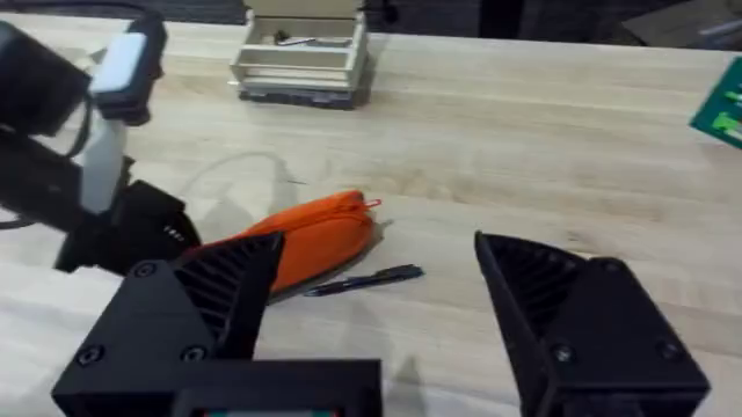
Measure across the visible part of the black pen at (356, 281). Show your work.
True span ≈ 14.0 cm
Edges: (306, 292), (421, 269)
Apparent span = √((421 - 306)² + (292 - 269)²) = 117 px
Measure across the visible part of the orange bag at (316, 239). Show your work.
True span ≈ 8.2 cm
Edges: (301, 205), (329, 270)
Apparent span = √((329 - 301)² + (270 - 205)²) = 71 px
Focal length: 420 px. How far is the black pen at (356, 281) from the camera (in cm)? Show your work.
Distance from the camera = focal length · true span / apparent span = 420 · 14.0 / 117 = 50.3 cm
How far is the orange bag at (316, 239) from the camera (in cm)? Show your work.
Distance from the camera = focal length · true span / apparent span = 420 · 8.2 / 71 = 48.5 cm
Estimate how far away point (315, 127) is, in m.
0.641
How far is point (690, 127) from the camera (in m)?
0.571
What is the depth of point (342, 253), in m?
0.487
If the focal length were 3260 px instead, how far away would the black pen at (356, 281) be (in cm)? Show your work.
Distance from the camera = focal length · true span / apparent span = 3260 · 14.0 / 117 = 390.1 cm
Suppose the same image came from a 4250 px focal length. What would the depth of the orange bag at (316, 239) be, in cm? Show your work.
Distance from the camera = focal length · true span / apparent span = 4250 · 8.2 / 71 = 490.8 cm
